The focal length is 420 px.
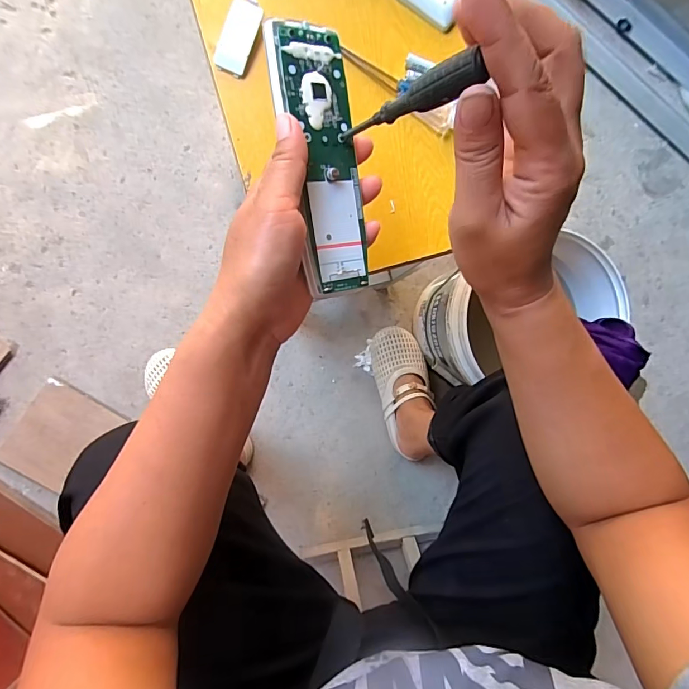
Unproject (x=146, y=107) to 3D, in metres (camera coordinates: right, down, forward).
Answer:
(-0.361, -0.430, 0.768)

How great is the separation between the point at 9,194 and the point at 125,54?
32.3 centimetres

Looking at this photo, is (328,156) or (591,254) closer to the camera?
(328,156)

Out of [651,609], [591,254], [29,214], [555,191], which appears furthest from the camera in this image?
[29,214]

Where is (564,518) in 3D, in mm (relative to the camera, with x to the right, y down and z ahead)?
(172, 137, 327)

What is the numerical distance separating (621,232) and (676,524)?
0.82 metres

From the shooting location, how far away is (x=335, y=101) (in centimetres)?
25.9

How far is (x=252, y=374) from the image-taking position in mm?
251

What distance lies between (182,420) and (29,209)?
735 mm

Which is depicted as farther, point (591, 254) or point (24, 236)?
point (24, 236)

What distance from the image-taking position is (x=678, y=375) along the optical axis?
920 mm

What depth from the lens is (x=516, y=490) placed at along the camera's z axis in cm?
37.6

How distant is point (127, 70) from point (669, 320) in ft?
3.92

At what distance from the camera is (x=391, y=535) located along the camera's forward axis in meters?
0.80

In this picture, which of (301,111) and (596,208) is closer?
(301,111)

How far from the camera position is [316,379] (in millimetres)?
811

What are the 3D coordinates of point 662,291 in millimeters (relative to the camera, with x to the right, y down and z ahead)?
(693, -115, 923)

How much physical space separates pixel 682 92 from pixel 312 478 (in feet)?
3.63

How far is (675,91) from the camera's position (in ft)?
2.95

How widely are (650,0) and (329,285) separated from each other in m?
1.08

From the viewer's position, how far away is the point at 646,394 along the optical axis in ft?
3.00

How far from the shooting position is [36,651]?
0.759ft

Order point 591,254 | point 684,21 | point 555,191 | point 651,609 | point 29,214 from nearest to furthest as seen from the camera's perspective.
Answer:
1. point 555,191
2. point 651,609
3. point 591,254
4. point 29,214
5. point 684,21
